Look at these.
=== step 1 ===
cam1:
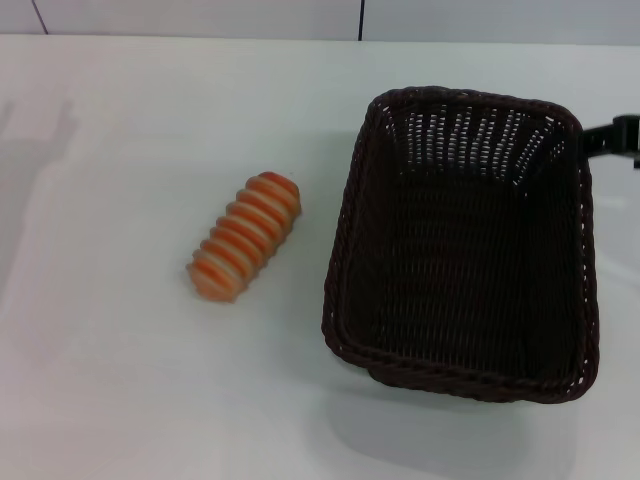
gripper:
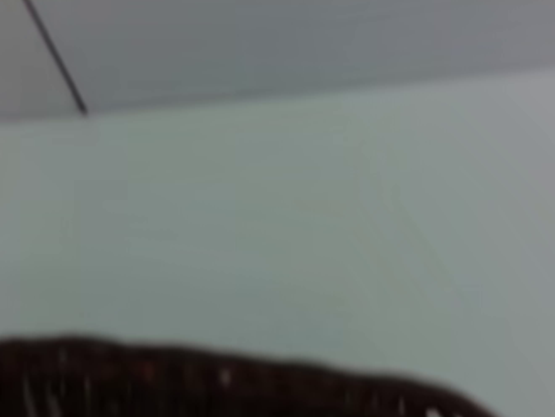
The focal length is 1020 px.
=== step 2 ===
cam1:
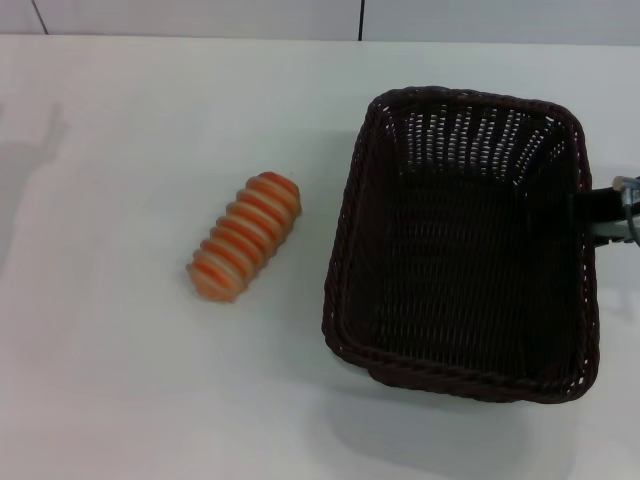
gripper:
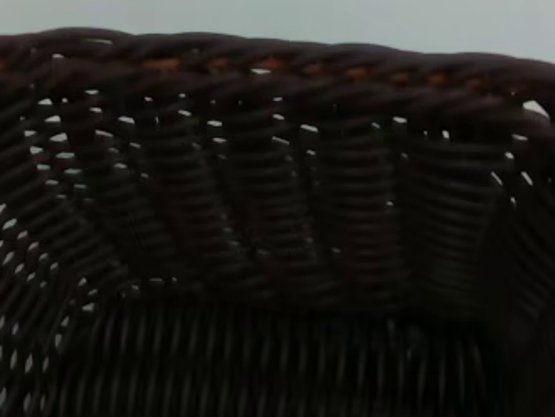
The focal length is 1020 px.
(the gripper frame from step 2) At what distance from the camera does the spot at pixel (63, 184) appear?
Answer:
~33.1 centimeters
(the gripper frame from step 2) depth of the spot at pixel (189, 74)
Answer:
~27.7 centimeters
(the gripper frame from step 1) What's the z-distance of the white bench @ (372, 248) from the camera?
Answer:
~49.4 centimeters
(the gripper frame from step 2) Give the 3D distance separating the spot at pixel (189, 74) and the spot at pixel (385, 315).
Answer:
~13.7 centimeters
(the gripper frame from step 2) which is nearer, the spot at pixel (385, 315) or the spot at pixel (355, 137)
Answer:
the spot at pixel (355, 137)
